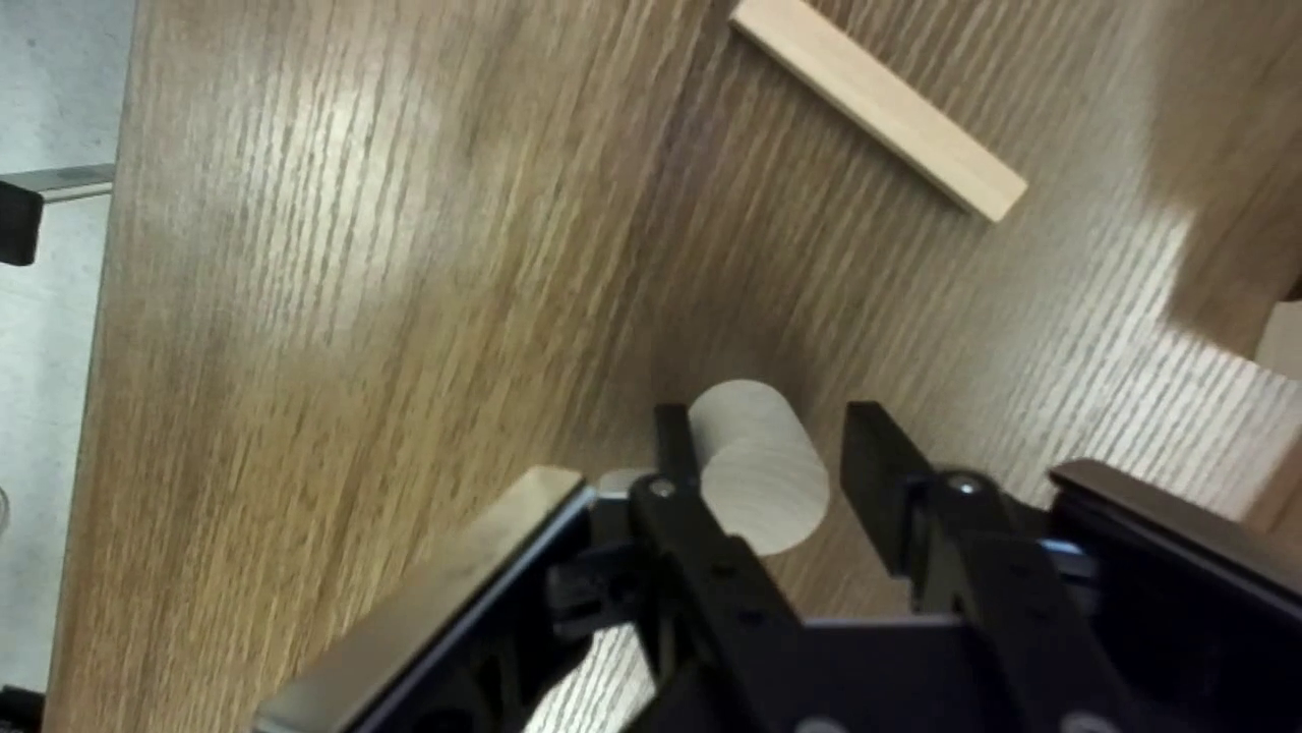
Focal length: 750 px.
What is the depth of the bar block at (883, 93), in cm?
14.5
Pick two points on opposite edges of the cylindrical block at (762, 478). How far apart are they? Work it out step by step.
Actual span ~ 4.2 cm
Edges: (711, 388), (799, 543)
Span in the image = sqrt((799 - 711)**2 + (543 - 388)**2) = 178 px
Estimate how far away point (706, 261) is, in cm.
17.6
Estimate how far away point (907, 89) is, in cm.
15.0
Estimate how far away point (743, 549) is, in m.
0.10
